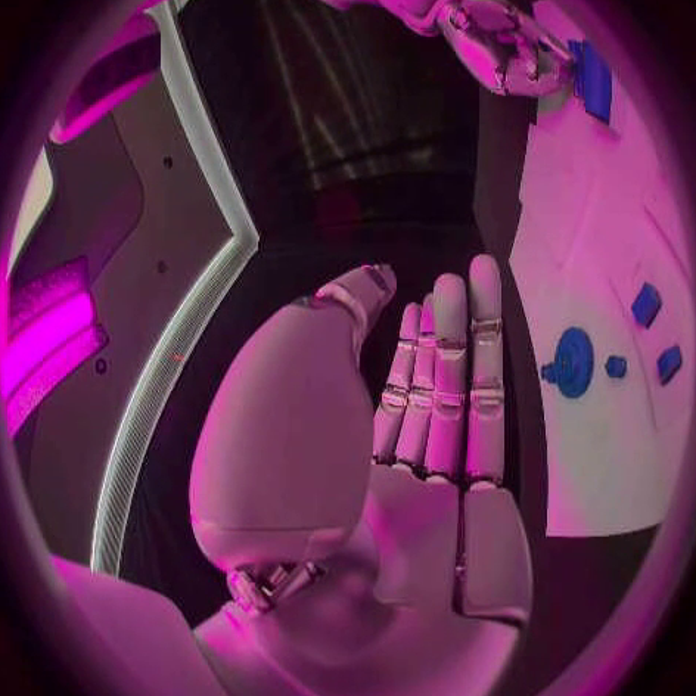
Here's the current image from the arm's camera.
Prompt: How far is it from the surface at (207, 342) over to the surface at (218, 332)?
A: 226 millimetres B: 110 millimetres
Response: B

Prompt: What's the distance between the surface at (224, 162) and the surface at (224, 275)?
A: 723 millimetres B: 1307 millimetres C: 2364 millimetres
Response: A

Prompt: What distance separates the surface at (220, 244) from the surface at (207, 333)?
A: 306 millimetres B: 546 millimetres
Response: B

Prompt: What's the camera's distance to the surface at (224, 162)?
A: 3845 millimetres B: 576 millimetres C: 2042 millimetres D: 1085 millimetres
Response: D

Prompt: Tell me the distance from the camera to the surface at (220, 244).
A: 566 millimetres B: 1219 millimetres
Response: B

